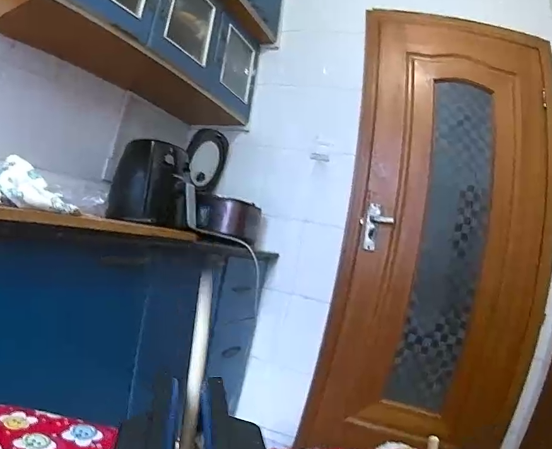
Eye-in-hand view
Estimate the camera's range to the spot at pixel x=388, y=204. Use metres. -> 1.464 metres.
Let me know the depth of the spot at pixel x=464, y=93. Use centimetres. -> 141.6 centimetres.
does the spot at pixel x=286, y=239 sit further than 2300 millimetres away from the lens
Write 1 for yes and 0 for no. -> 0
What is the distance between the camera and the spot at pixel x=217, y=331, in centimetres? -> 125.2 centimetres.
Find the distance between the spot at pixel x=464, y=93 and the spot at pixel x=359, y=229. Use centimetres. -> 74.1 centimetres.
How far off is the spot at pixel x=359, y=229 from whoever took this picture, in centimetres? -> 149.0 centimetres.
